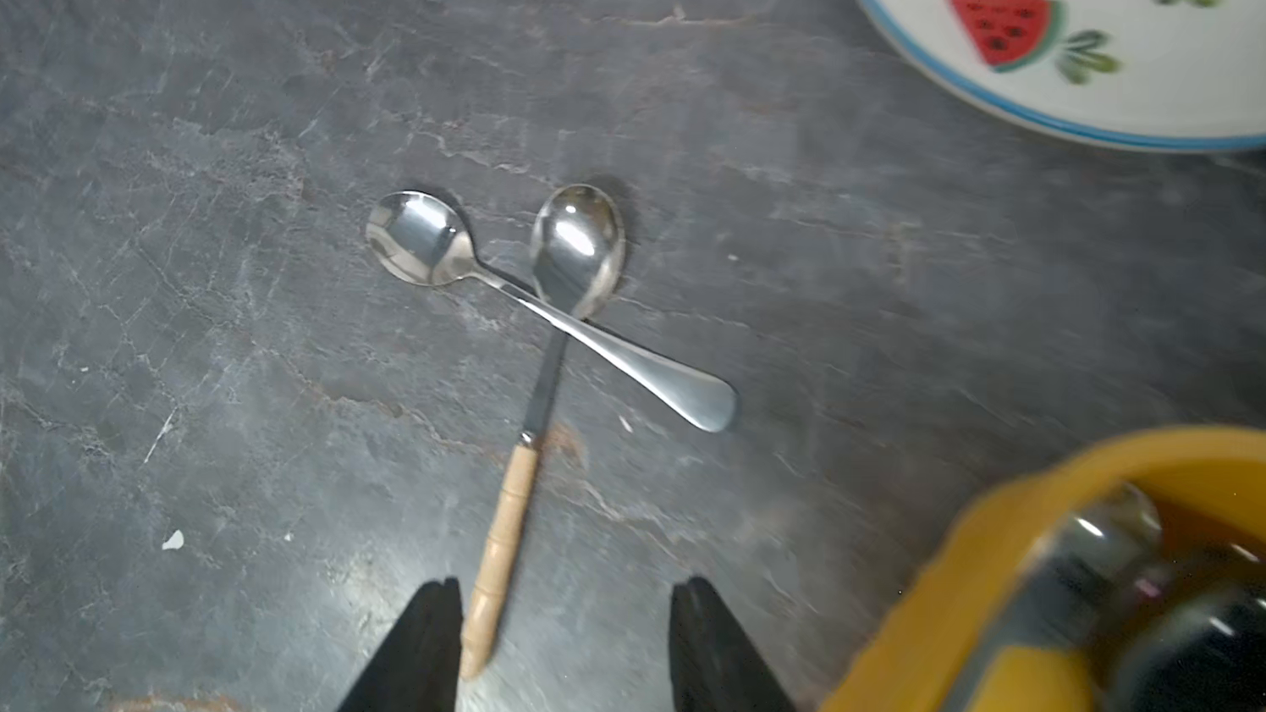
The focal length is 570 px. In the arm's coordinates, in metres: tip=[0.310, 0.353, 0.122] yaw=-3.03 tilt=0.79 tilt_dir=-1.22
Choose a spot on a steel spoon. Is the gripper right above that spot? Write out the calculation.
Steel spoon: pixel (420, 238)
Going straight down, the gripper lands at: (641, 536)
Gap right in the picture ≈ -0.089 m
Gap up in the picture ≈ 0.109 m
Picture right, in the arm's axes = (cos(yaw), sin(yaw)) = (cos(-3.03), sin(-3.03)) = (-0.994, -0.111)
Picture up, in the arm's axes = (-sin(yaw), cos(yaw)) = (0.111, -0.994)
Move = gap right × picture right + gap up × picture up = -0.089 × (-0.994, -0.111) + 0.109 × (0.111, -0.994) = (0.101, -0.098) m
New position = tip + move = (0.310, 0.353) + (0.101, -0.098) = (0.411, 0.255) m
Distance to move = √(0.101² + (-0.098)²) = 0.141 m
Lined up (within 0.02 m)? 0.141 ≥ 0.02, so no
